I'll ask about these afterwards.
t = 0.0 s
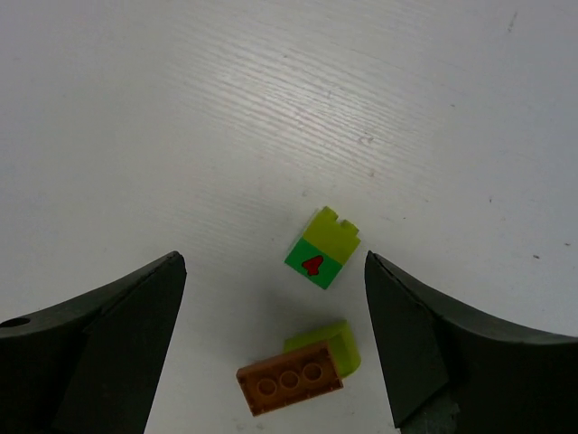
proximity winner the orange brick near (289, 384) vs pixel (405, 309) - Pixel (405, 309)
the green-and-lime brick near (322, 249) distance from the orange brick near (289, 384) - 4in
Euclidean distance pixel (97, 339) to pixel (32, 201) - 9in
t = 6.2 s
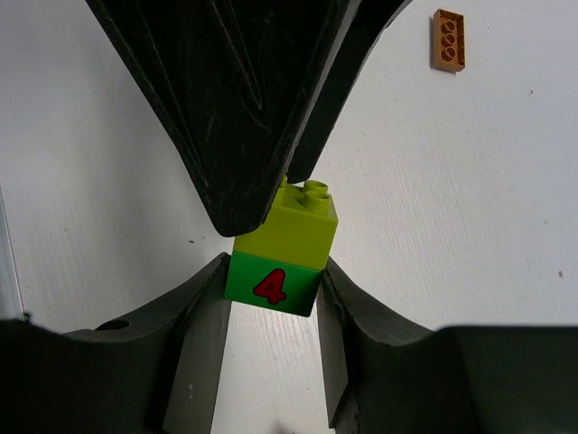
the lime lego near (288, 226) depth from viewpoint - 5in
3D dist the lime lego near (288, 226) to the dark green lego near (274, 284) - 1in
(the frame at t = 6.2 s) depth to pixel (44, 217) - 10in
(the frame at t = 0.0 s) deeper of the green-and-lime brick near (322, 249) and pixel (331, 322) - Pixel (331, 322)
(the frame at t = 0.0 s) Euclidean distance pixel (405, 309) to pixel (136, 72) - 9in
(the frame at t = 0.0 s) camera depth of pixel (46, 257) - 10in
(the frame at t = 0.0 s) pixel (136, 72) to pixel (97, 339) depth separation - 6in
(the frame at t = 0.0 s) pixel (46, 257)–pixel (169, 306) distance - 7in
